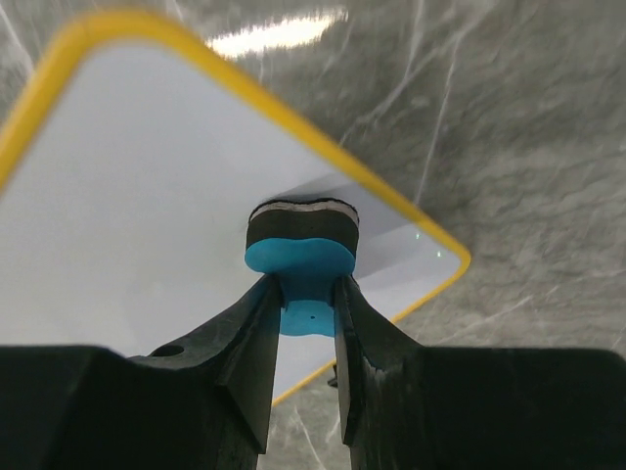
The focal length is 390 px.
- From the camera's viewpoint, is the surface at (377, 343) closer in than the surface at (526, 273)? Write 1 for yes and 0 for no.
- 1
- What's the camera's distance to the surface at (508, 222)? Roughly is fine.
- Approximately 212 millimeters.
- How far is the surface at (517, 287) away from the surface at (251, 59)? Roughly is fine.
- Approximately 201 millimeters.
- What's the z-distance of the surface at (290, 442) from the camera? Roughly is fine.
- Approximately 358 millimeters.
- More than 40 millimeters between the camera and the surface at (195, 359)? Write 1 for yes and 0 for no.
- 1
